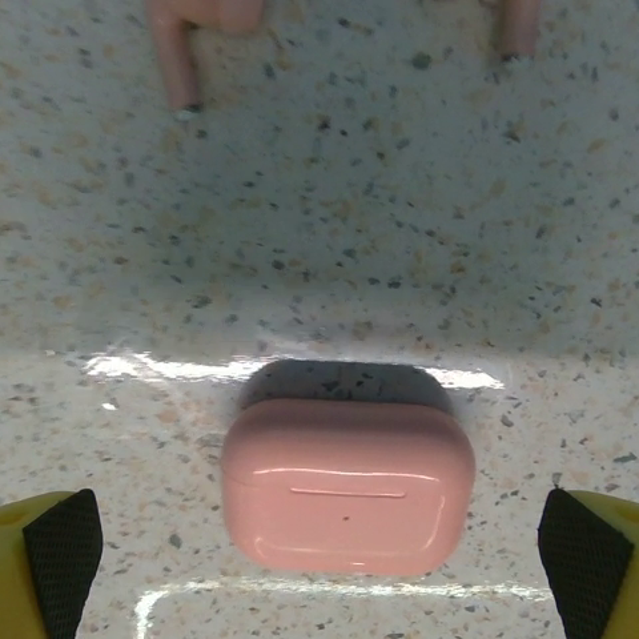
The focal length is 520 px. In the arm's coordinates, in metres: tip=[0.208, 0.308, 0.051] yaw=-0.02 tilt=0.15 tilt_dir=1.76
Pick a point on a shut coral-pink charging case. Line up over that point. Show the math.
Shut coral-pink charging case: pixel (346, 486)
Spot straight below the gripper: (321, 448)
Error right in the image: about 0.005 m
Error up in the image: about -0.009 m
Image right, in the arm's axes = (cos(yaw), sin(yaw)) = (cos(-0.02), sin(-0.02)) = (1.000, -0.020)
Image up, in the arm's axes = (-sin(yaw), cos(yaw)) = (0.020, 1.000)
Move = error right * image right + error up * image up = 0.005 * (1.000, -0.020) + (-0.009) * (0.020, 1.000) = (0.005, -0.009) m
Target = tip + move = (0.208, 0.308) + (0.005, -0.009) = (0.213, 0.299) m
Length of the move = sqrt(0.005^2 + (-0.009)^2) = 0.010 m
Lined up before the move (within 0.02 m)? 0.010 < 0.02, so yes
